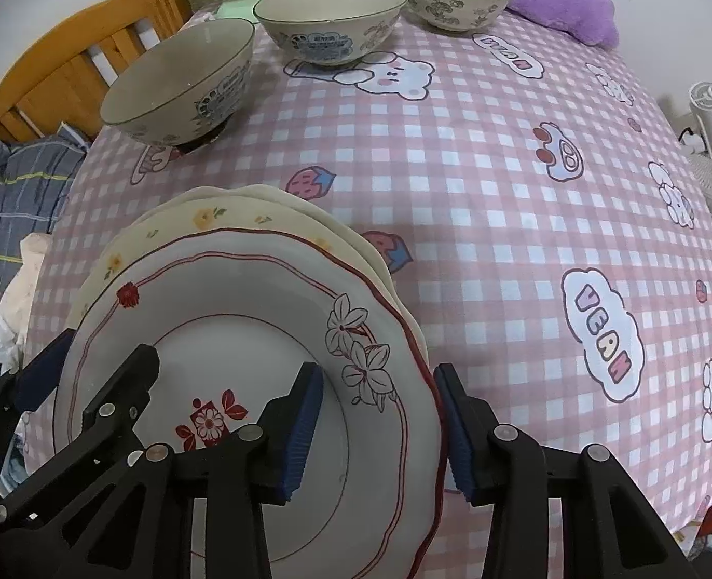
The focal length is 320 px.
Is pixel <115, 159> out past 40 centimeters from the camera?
no
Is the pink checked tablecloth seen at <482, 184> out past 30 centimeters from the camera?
no
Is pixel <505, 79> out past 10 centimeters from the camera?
yes
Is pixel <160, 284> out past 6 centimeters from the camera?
yes
